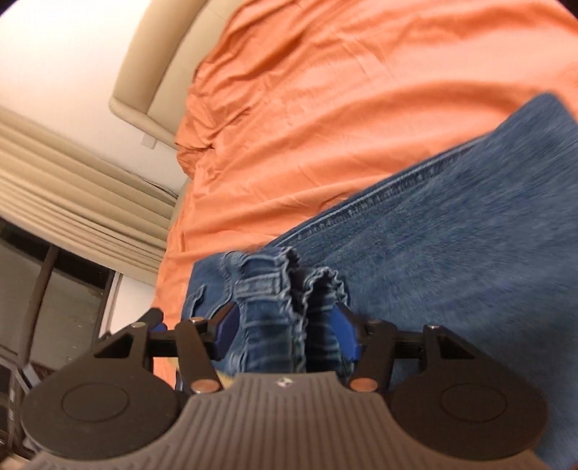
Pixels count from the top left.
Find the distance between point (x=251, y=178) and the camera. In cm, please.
41
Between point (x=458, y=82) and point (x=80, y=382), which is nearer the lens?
point (x=80, y=382)
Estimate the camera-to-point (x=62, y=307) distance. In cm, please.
251
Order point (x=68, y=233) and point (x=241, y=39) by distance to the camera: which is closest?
point (x=241, y=39)
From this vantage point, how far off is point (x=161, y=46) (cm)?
80
